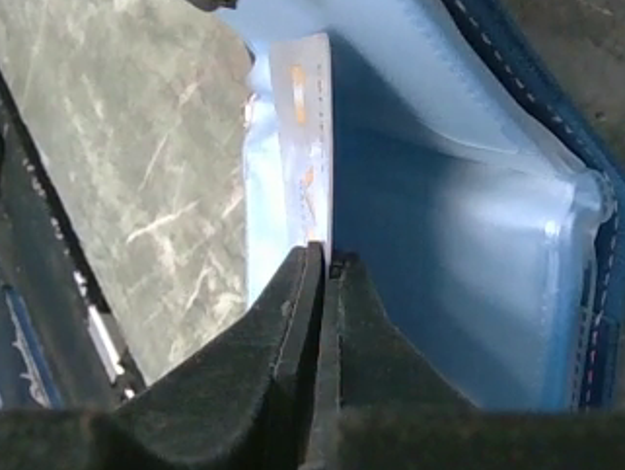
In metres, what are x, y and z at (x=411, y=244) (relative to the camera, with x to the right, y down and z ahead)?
(0.018, 0.002, 0.151)

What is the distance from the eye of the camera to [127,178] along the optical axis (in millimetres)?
276

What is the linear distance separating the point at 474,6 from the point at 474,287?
5.1 centimetres

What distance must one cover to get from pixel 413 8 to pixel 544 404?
0.067 meters

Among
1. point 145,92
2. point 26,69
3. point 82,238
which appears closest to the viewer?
point 145,92

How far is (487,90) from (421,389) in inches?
2.00

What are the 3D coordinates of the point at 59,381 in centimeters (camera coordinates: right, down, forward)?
(-10.0, 5.7, 34.8)

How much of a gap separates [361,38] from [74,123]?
0.203m

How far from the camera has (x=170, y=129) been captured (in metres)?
0.248

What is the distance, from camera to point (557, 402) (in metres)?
0.135

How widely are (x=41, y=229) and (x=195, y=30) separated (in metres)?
0.152

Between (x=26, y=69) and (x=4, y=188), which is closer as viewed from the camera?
(x=26, y=69)

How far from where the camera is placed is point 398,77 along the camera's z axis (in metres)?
0.132

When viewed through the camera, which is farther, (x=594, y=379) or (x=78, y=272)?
(x=78, y=272)

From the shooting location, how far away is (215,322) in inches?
9.44

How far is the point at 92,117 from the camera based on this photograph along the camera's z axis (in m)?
0.295

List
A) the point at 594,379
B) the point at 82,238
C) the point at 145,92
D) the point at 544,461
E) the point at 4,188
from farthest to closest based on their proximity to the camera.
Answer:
the point at 4,188, the point at 82,238, the point at 145,92, the point at 594,379, the point at 544,461

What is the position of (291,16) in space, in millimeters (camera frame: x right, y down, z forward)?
(-4, -37, 141)

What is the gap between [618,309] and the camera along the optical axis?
0.129 meters

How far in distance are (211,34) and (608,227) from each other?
13.2 centimetres

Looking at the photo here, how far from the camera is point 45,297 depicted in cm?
35.2

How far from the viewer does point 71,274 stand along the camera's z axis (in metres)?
0.327

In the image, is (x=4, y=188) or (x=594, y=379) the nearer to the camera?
(x=594, y=379)
